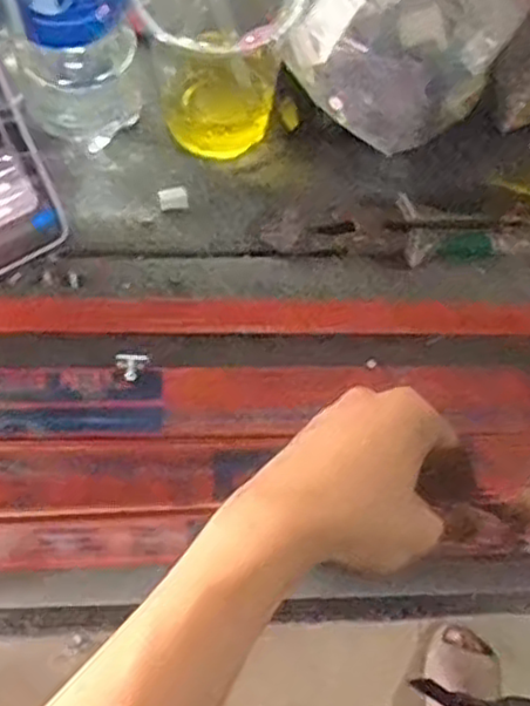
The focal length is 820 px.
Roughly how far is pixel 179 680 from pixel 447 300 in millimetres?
361

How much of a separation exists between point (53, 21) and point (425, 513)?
14.70 inches

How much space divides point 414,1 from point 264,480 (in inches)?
13.59

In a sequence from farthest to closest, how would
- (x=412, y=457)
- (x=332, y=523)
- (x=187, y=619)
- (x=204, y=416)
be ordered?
(x=204, y=416)
(x=412, y=457)
(x=332, y=523)
(x=187, y=619)

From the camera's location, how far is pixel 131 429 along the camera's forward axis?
53.4cm

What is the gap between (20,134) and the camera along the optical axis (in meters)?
0.559

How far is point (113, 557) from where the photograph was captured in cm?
44.7

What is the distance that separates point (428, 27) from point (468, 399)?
0.253 m

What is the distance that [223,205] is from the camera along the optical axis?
63.3 cm

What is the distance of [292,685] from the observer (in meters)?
1.527

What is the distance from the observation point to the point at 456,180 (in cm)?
65.9

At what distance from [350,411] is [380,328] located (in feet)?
0.546

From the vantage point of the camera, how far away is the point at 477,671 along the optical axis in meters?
1.534

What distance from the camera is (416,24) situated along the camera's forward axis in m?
0.551

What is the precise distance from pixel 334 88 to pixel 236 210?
117mm

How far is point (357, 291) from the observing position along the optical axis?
0.597m

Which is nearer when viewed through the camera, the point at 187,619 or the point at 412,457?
the point at 187,619

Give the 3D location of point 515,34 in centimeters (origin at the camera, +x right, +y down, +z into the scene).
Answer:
(17.6, -22.5, 57.7)

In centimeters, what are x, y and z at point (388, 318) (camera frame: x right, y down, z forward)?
(8.7, -2.5, 58.2)

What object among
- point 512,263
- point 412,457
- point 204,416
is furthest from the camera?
point 512,263

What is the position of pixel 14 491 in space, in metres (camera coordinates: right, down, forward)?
(-0.158, 0.087, 0.520)

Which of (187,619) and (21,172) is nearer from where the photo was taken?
(187,619)

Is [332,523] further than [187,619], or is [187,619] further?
[332,523]
